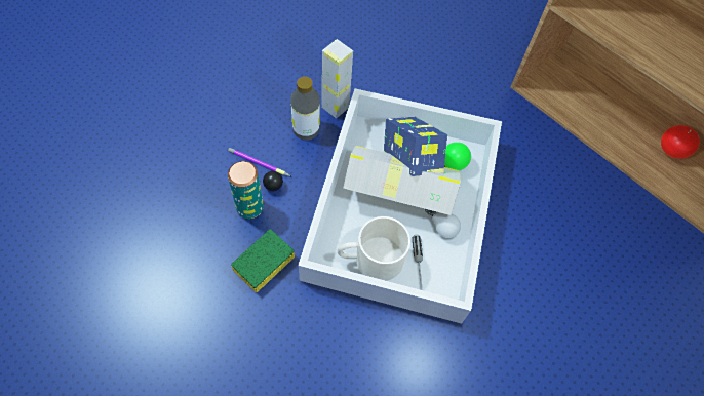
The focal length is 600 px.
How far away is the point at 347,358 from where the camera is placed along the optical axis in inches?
40.93

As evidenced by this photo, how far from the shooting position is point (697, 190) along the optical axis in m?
1.228

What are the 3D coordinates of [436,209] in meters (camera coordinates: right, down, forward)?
(0.152, 0.022, 1.100)

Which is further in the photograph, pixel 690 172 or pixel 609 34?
pixel 690 172

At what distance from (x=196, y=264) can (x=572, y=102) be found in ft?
2.816

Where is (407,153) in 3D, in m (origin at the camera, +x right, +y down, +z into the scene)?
(0.099, -0.080, 1.083)

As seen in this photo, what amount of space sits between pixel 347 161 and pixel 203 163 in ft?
0.957

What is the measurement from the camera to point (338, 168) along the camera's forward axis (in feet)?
3.832

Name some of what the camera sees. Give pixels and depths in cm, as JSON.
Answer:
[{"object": "bottle", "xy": [305, 110], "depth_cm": 115.9}, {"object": "box", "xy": [337, 78], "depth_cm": 116.5}, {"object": "can", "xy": [245, 189], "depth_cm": 105.0}]

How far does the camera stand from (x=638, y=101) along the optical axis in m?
1.330

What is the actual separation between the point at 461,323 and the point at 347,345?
0.678 feet

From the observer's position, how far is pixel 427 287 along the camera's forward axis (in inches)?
43.53

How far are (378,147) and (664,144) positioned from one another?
575mm

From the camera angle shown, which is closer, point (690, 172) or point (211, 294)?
point (211, 294)

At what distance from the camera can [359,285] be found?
41.19 inches

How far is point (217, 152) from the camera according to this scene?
1225mm

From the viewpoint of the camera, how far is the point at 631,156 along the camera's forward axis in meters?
1.260
